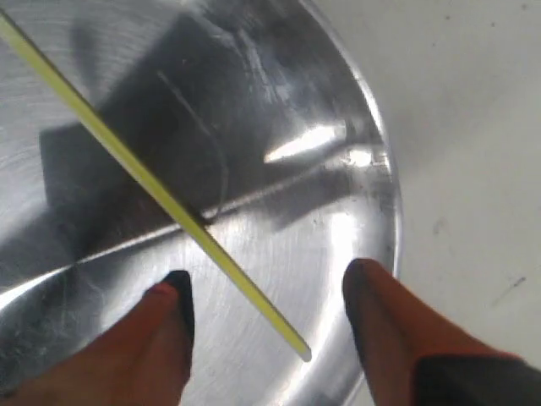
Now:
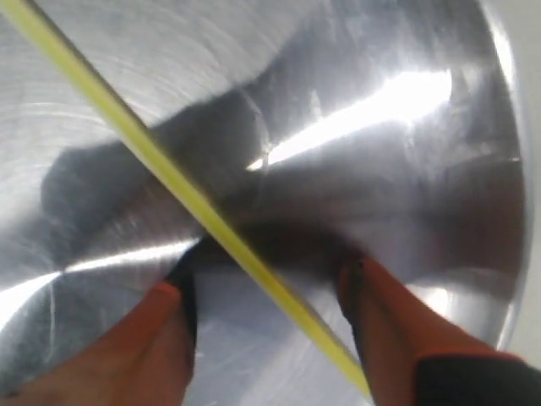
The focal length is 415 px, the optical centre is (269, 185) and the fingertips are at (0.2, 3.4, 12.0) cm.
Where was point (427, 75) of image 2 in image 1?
[331, 124]
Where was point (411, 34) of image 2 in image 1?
[319, 97]
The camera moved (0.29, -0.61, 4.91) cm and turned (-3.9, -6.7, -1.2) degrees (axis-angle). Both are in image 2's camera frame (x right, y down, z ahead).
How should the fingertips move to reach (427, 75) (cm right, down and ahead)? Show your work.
In image 1: (331, 124)
Lens distortion: small
Corrected for the turn = (331, 124) rotated by (3.9, 6.7, 1.2) degrees = (384, 95)
Shift in x = 384 - 427 = -43 px
Pixels from centre = 384 - 269 = 115 px
Depth = (focal length * move right - pixels from centre * move ahead) / shift = (415 * 0.29 - 115 * 4.91) / (-43) = (120.35 - 564.65) / (-43) = -444.3 / (-43) = 10.3 cm
Right of the camera = (x - centre x) * depth / focal length = (427 - 269) * 10.3 / 415 = 3.9 cm
Down from the camera = (y - centre y) * depth / focal length = (75 - 185) * 10.3 / 415 = -2.7 cm
Offset = (right, down, depth) - fingertips = (3.9, -2.7, 10.3) - (0.2, 3.4, 12.0) = (3.7, -6.1, -1.7) cm
Between the fingers? no
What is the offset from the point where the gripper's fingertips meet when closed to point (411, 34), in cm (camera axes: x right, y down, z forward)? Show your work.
In image 1: (319, 97)
Lens distortion: small
Corrected for the turn = (319, 97) rotated by (3.9, 6.7, 1.2) degrees = (373, 66)
Shift in x = 373 - 411 = -38 px
Pixels from centre = 373 - 269 = 104 px
Depth = (focal length * move right - pixels from centre * move ahead) / shift = (415 * 0.29 - 104 * 4.91) / (-38) = (120.35 - 510.64) / (-38) = -390.29 / (-38) = 10.3 cm
Right of the camera = (x - centre x) * depth / focal length = (411 - 269) * 10.3 / 415 = 3.5 cm
Down from the camera = (y - centre y) * depth / focal length = (34 - 185) * 10.3 / 415 = -3.7 cm
Offset = (right, down, depth) - fingertips = (3.5, -3.7, 10.3) - (0.2, 3.4, 12.0) = (3.3, -7.1, -1.7) cm
Between the fingers? no
